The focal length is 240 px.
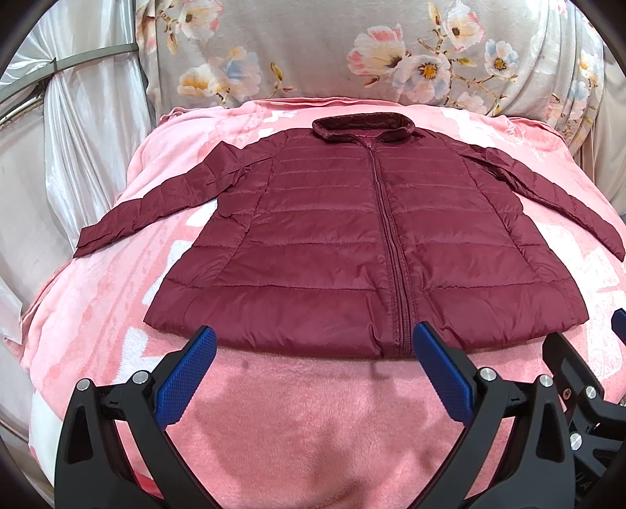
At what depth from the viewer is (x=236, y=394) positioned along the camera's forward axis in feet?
0.572

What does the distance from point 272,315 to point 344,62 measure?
731mm

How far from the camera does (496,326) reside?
15.0cm

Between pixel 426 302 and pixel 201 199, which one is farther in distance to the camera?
pixel 201 199

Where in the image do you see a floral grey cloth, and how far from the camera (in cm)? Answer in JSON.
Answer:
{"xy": [352, 54], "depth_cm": 52.1}

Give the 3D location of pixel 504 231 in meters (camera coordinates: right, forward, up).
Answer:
(0.253, 0.243, 0.029)

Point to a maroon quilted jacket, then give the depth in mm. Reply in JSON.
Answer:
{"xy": [344, 243], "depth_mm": 255}

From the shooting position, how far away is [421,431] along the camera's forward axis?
0.134m

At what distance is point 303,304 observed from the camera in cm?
19.7

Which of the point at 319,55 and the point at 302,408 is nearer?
the point at 302,408

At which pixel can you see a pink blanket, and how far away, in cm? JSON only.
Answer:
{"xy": [313, 422], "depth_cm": 15.4}

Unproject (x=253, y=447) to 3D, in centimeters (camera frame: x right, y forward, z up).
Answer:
(-4.7, 14.0, -15.3)

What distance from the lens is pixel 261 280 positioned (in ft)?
0.745

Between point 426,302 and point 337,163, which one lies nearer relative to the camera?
point 426,302

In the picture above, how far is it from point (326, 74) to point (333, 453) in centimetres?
84.3

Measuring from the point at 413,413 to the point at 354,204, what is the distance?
25.5cm

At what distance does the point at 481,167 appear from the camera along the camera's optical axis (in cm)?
37.0

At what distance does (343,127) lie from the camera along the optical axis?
54.3 cm

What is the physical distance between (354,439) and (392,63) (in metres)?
0.842

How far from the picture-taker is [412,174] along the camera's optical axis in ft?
1.183
